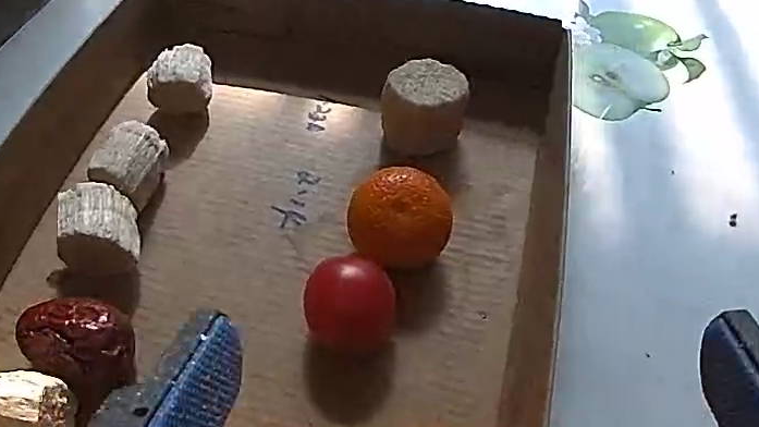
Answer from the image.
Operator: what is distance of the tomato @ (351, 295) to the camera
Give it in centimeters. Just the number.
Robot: 19.7
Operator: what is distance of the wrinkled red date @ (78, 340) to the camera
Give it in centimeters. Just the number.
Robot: 17.4
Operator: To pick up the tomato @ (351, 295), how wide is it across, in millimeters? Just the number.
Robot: 29
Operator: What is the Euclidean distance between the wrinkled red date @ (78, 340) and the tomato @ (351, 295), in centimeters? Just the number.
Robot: 8.9
